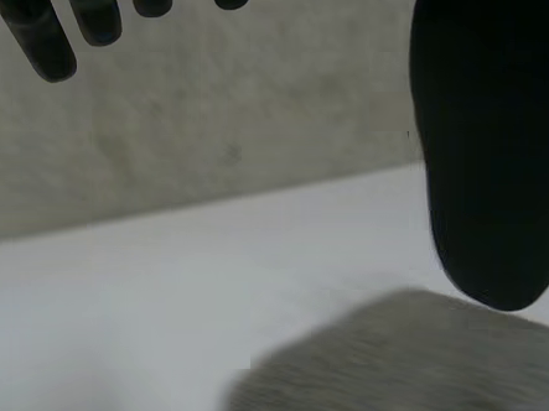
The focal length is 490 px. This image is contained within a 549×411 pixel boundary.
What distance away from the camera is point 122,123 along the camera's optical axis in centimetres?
65.1

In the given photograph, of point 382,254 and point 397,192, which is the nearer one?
point 382,254

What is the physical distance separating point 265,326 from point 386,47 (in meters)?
0.614

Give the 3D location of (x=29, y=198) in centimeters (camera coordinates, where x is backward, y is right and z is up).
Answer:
(-61.3, -31.8, 0.9)

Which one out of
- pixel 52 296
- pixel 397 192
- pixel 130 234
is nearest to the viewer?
pixel 52 296

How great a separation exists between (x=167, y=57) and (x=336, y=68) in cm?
29.1

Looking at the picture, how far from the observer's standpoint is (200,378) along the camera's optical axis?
34.3 cm

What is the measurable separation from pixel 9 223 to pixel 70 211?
76 millimetres

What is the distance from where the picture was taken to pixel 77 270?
1.708 feet

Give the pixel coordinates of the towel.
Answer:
(449, 402)

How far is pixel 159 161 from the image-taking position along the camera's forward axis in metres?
0.691

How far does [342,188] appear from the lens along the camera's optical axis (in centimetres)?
81.2

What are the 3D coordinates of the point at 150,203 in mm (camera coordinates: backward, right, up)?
(-698, -180, 3)

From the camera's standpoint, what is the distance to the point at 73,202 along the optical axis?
64.3 cm

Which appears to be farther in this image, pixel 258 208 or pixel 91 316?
pixel 258 208

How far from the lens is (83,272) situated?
0.517m

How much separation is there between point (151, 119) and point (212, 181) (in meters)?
0.133

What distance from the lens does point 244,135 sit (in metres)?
0.752
